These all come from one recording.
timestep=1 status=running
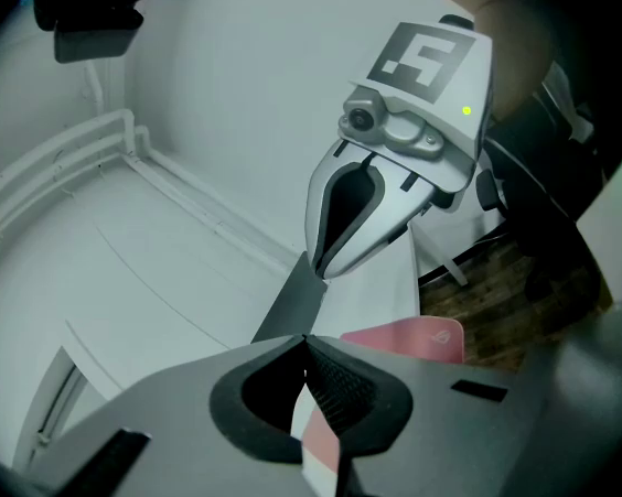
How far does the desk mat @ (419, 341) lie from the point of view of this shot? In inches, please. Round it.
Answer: 13
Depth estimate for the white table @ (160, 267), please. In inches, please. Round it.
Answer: 29
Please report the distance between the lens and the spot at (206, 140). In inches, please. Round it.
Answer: 42
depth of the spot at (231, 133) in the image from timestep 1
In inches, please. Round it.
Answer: 39
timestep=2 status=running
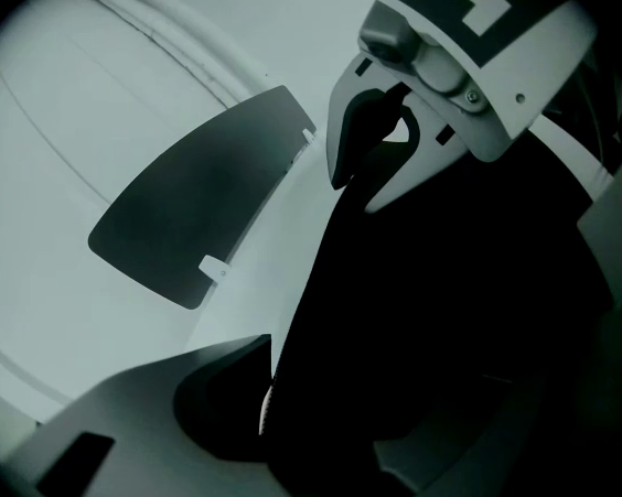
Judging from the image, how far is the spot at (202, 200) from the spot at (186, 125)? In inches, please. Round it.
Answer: 13
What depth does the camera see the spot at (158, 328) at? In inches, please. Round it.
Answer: 11
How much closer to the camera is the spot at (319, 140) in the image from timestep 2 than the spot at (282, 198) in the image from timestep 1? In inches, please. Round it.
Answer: 22
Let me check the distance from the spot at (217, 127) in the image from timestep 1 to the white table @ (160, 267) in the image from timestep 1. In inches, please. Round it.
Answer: 41
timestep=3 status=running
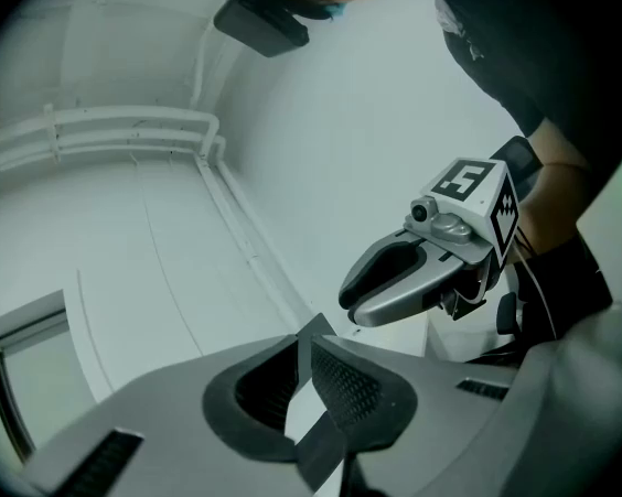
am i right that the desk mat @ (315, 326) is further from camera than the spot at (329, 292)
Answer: no
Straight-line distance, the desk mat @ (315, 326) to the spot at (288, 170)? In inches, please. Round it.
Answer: 47
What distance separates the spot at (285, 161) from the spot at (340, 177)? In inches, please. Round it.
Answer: 21
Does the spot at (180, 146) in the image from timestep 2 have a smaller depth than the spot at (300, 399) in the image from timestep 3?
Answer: yes
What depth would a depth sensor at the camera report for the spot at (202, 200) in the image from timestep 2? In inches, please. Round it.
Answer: 12
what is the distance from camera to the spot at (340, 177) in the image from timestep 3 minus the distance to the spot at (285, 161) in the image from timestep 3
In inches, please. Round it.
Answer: -8
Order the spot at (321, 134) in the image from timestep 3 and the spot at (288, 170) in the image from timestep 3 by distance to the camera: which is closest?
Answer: spot at (321, 134) in the image from timestep 3
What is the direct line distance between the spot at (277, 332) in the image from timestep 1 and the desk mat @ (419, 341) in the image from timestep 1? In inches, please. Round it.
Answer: 25
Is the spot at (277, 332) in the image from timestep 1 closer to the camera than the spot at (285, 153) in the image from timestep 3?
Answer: yes
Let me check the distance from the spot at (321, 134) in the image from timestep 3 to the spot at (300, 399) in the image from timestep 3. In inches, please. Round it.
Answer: 65
